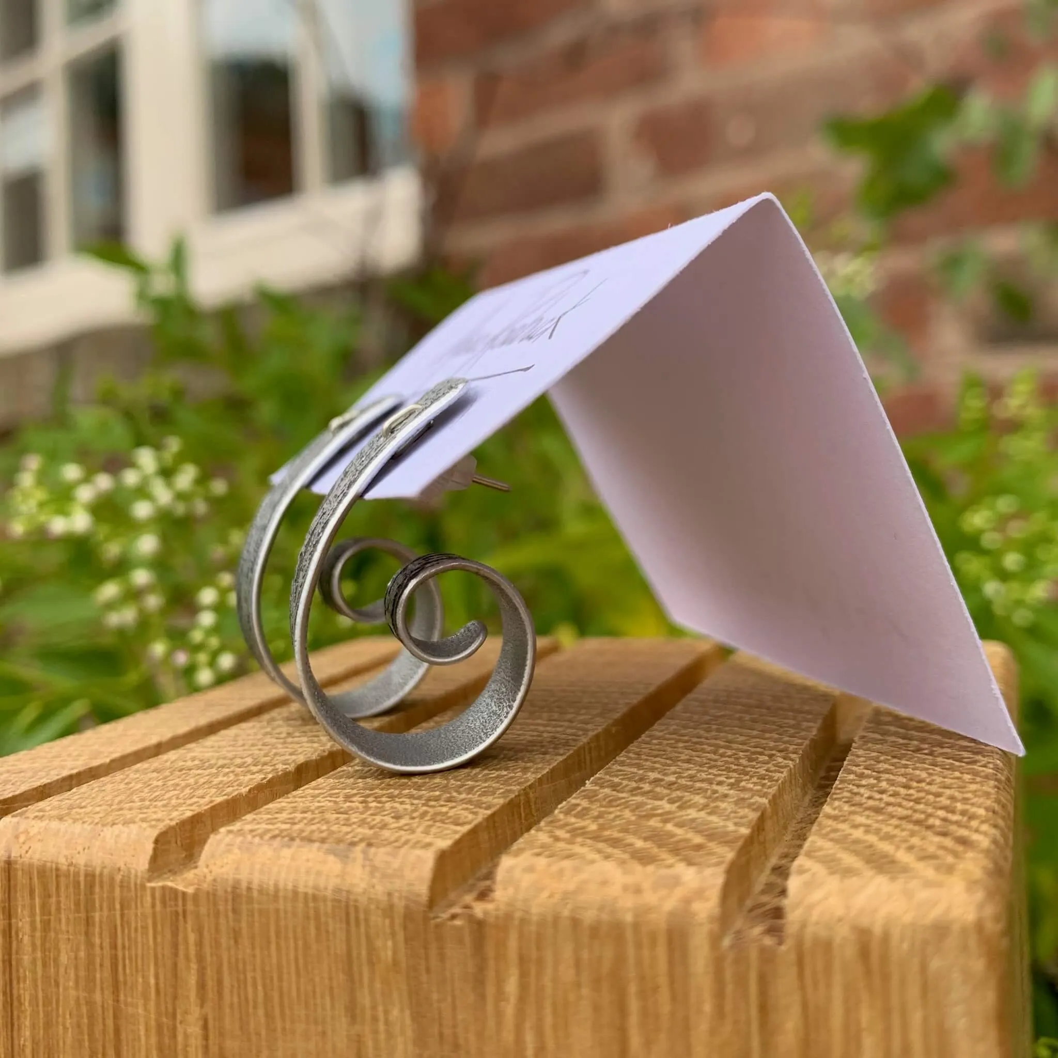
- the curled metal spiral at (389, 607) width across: 2.3 cm.
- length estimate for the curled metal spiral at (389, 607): 3.3 cm.
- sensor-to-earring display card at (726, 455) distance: 16.3 cm.
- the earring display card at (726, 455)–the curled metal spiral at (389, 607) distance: 3.7 cm.
